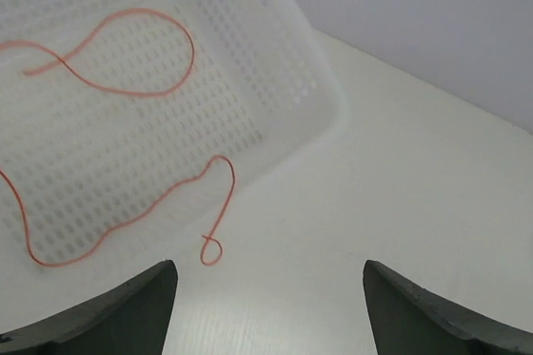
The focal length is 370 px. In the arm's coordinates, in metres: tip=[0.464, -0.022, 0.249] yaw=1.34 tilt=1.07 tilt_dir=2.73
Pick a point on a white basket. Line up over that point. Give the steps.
White basket: at (89, 154)
Spot straight below the gripper: (197, 279)
Gap right in the picture ≈ -0.106 m
Gap up in the picture ≈ 0.117 m
Picture right, in the arm's axes = (cos(yaw), sin(yaw)) = (cos(1.34), sin(1.34)) = (0.229, 0.973)
Picture up, in the arm's axes = (-sin(yaw), cos(yaw)) = (-0.973, 0.229)
Move = gap right · picture right + gap up · picture up = -0.106 · (0.229, 0.973) + 0.117 · (-0.973, 0.229) = (-0.138, -0.076) m
Goal = tip + move = (0.464, -0.022) + (-0.138, -0.076) = (0.326, -0.098) m
Length of the move = √((-0.138)² + (-0.076)²) = 0.158 m
Lined up before the move (within 0.02 m)? 0.158 ≥ 0.02, so no
